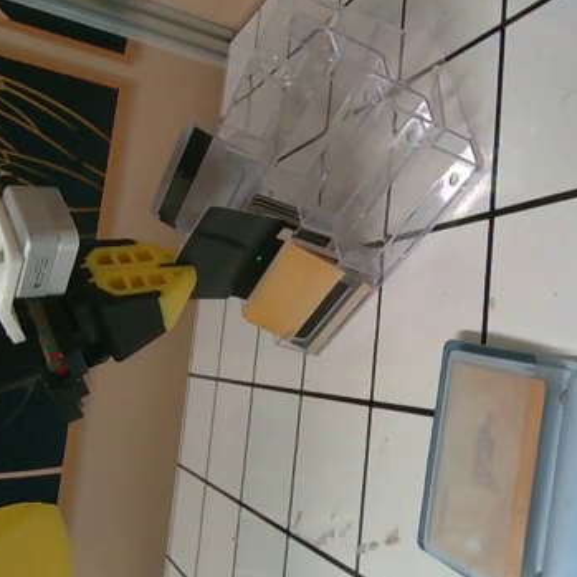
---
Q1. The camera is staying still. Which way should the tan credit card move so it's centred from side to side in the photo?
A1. left

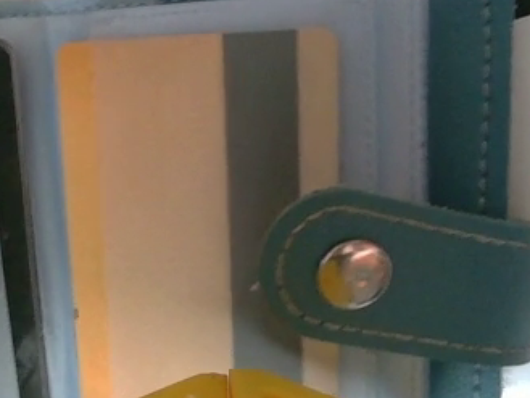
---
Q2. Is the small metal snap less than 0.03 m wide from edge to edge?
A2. yep

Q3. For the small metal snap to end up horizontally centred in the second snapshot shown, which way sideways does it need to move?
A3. left

